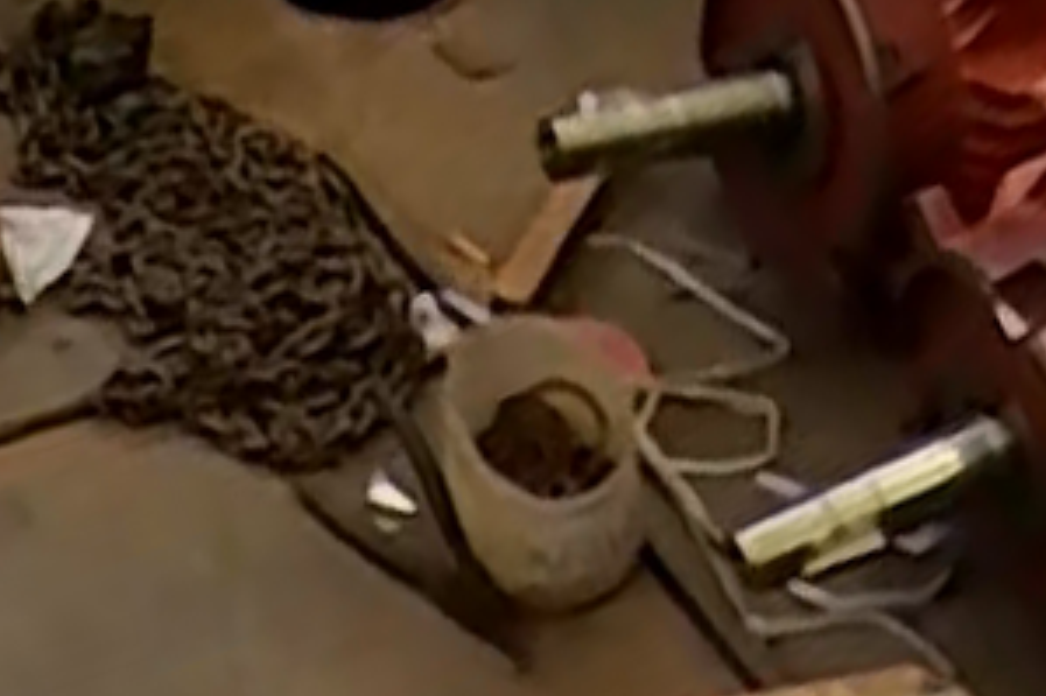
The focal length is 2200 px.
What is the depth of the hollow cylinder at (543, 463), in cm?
122.2
